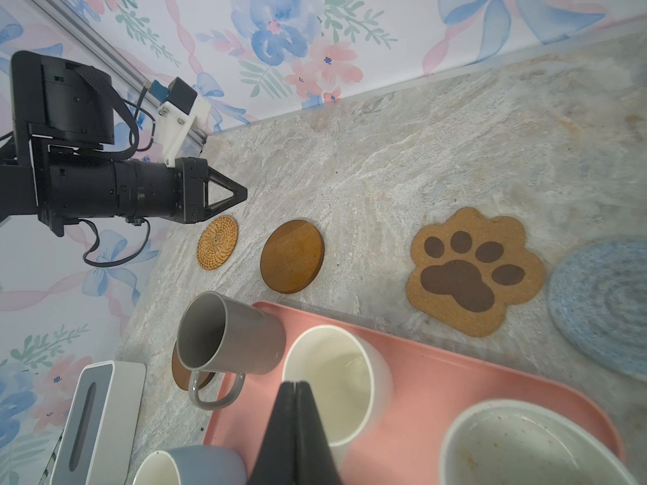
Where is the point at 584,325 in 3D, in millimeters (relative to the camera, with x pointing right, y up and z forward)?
(209, -63, 245)

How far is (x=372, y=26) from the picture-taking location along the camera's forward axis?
40.2 cm

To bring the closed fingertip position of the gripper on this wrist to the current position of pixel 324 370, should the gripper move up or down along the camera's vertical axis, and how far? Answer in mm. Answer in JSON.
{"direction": "down", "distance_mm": 74}

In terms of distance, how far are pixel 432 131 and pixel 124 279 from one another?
2.318 ft

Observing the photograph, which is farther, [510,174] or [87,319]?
[87,319]

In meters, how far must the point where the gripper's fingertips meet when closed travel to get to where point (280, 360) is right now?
0.280

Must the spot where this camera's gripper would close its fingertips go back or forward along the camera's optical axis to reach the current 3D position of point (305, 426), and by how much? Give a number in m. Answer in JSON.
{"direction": "back", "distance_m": 0.023}

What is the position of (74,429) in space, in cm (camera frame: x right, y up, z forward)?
(-42.4, -29.9, 41.9)

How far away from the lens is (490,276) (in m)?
0.287

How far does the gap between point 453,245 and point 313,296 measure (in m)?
0.178

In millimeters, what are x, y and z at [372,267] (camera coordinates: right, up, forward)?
(59, -29, 350)

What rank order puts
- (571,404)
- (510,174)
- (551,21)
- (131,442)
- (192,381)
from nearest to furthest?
(571,404) → (192,381) → (510,174) → (551,21) → (131,442)

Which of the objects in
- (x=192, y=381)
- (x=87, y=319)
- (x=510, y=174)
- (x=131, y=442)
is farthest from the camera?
(x=87, y=319)

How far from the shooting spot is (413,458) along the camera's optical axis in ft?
0.854

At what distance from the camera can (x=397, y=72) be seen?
1.497ft

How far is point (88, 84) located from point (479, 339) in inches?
16.23

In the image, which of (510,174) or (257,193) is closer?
(510,174)

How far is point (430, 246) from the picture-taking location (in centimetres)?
32.2

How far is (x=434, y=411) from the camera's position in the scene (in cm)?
26.7

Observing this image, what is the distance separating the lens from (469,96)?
38.1 centimetres

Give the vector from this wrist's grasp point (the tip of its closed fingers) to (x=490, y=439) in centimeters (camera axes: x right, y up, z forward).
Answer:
(14.5, -9.9, 14.2)

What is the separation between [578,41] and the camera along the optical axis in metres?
0.351

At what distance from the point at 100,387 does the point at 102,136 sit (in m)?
0.422

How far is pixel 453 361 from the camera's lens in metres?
0.273

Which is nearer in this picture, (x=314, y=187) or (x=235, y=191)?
(x=235, y=191)

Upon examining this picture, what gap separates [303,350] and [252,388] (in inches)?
6.38

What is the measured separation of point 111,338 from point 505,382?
2.462 feet
